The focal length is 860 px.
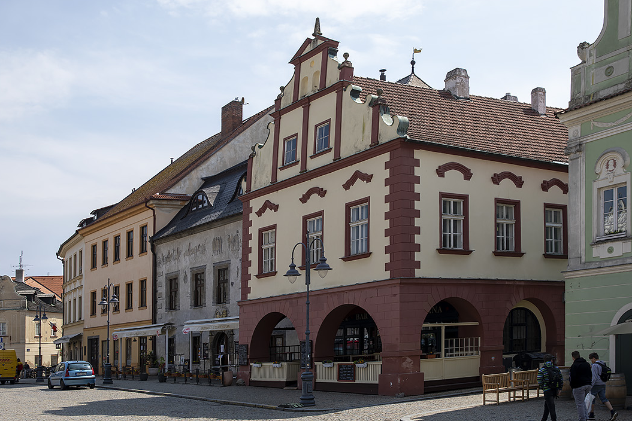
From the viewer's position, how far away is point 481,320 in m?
27.7

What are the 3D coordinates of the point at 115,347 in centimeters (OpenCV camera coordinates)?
(-1250, 855, 5322)

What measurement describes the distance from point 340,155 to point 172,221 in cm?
2097

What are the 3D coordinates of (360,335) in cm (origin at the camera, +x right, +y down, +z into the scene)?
(164, 464, 3170)

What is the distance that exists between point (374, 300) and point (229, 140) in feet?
78.0

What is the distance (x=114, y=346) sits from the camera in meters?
53.5

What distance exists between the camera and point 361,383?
27.5 metres

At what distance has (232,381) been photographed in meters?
34.8

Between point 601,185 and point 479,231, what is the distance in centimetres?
660

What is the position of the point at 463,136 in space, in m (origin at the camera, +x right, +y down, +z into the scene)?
(5.03, -2.55, 29.49)

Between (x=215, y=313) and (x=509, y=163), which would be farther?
(x=215, y=313)

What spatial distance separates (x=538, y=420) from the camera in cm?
1779

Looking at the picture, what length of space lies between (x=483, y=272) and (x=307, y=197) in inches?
283

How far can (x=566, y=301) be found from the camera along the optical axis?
23031 millimetres

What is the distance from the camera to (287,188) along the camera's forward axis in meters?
33.1

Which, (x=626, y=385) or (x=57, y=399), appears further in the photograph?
(x=57, y=399)

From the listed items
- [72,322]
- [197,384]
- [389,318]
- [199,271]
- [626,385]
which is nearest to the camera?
[626,385]

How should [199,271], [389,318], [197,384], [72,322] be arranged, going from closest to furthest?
[389,318], [197,384], [199,271], [72,322]

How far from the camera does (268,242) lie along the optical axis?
3432 cm

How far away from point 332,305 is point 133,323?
970 inches

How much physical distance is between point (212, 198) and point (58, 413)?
2256 cm

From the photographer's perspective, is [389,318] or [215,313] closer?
[389,318]

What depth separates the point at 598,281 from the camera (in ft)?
72.7
